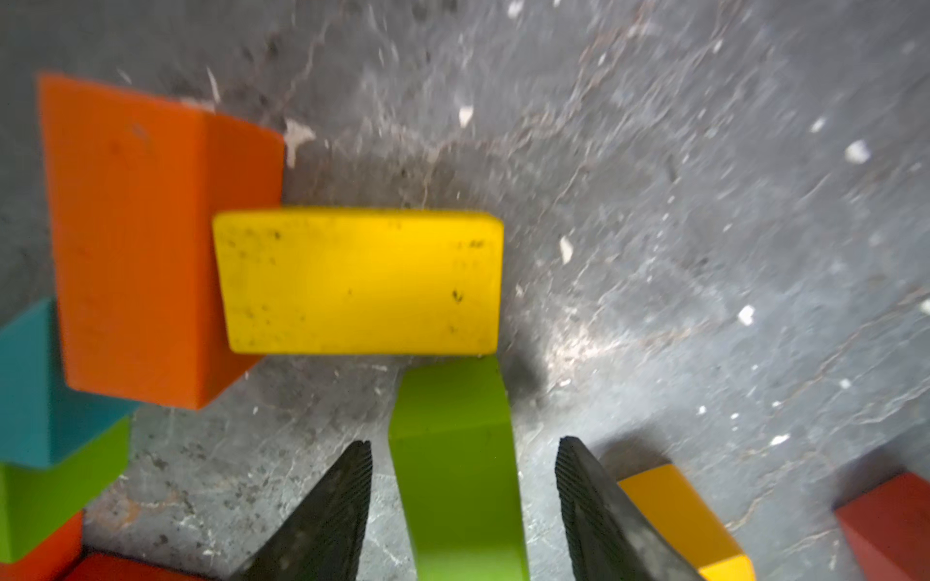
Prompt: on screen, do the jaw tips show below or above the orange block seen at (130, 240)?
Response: Below.

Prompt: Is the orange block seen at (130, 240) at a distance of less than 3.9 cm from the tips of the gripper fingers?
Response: No.

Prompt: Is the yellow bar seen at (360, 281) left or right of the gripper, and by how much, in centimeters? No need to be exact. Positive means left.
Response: 2

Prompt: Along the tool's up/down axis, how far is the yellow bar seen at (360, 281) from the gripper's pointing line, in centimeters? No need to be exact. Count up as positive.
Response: 6

